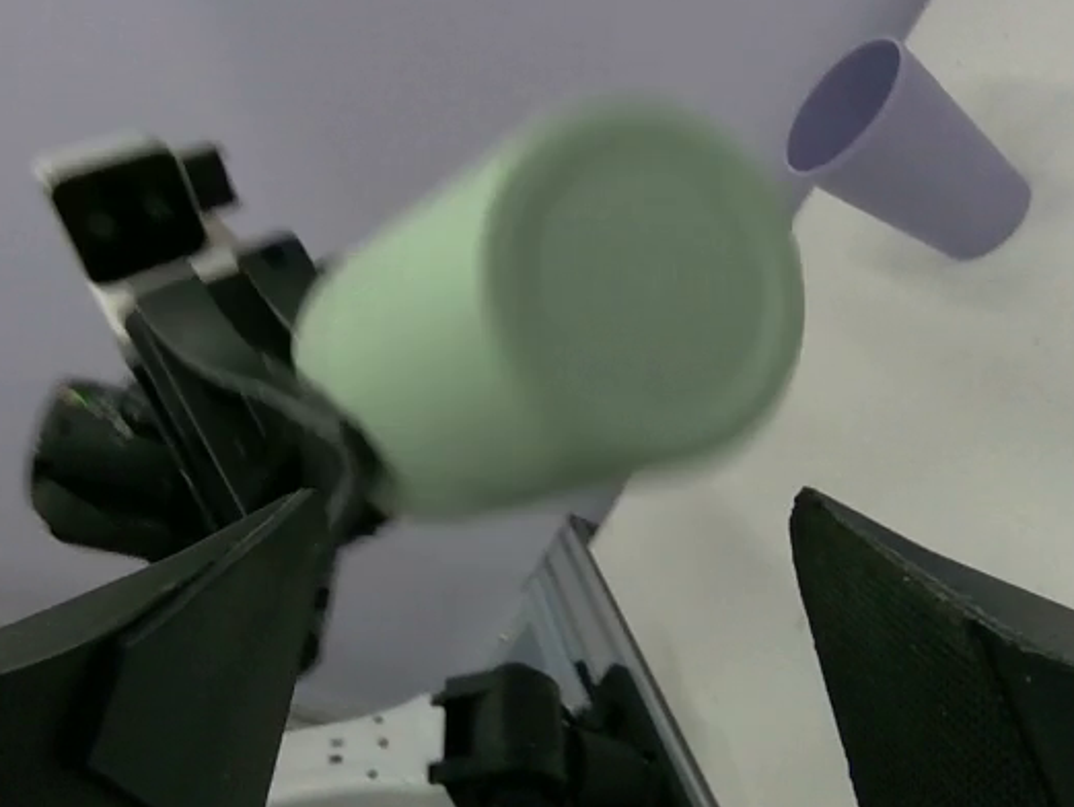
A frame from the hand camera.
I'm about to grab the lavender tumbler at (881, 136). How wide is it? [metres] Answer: 0.072 m
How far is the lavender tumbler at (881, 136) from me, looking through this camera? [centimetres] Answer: 41.6 cm
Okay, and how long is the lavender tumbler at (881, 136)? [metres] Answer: 0.142 m
